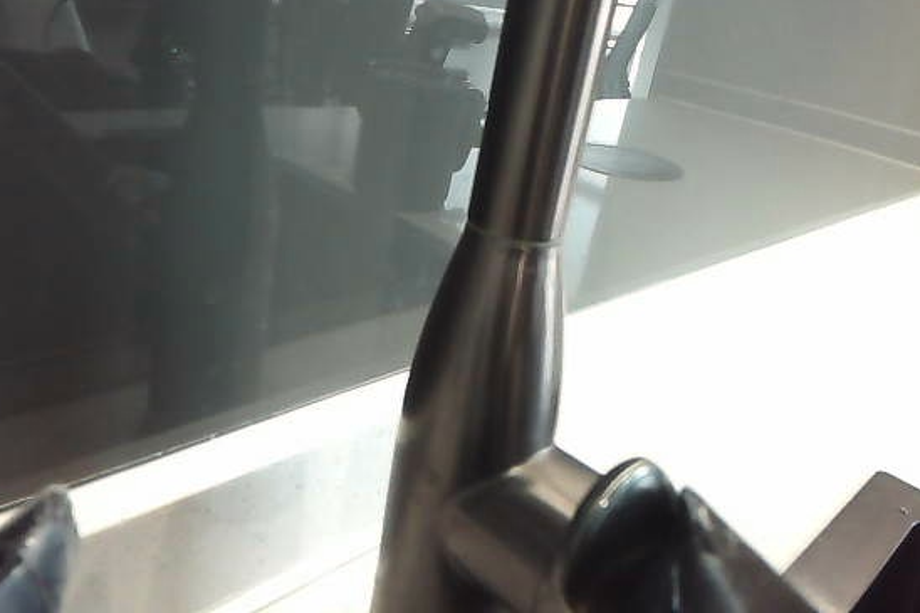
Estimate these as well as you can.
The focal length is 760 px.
Would a move to the left bring the gripper in line with the pipe at (539, 111)?
A. Yes
B. No
B
Would moving the gripper 0.04 meters in its pointing direction leave it still before the pipe at (539, 111)?
A. Yes
B. No
A
In the wrist-mounted camera's frame, is an up or a down shift needed to point at the pipe at (539, 111)?
A. up
B. down
A
